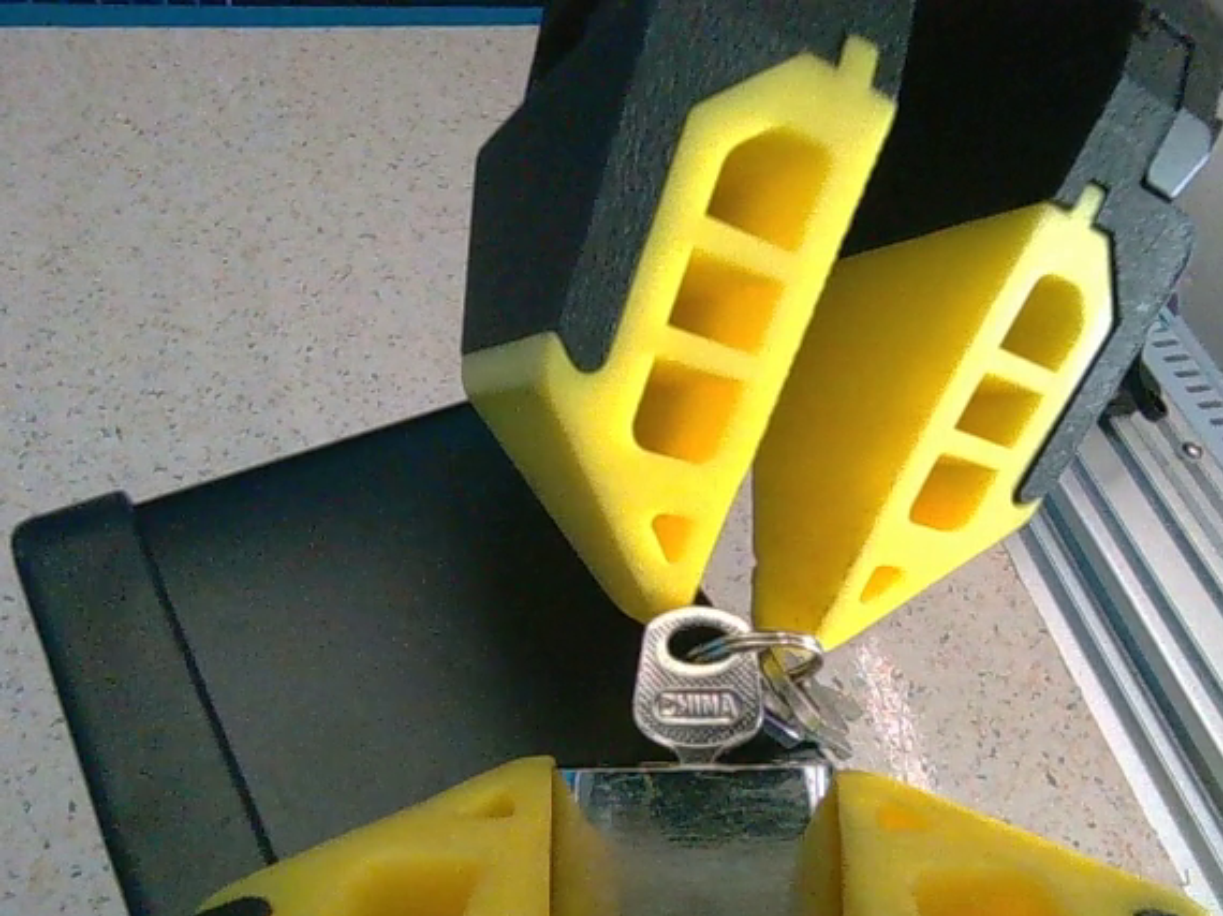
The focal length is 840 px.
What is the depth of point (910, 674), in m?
0.33
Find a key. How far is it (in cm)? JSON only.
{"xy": [698, 708], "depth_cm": 9.2}
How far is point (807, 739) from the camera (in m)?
0.10
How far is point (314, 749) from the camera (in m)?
0.11
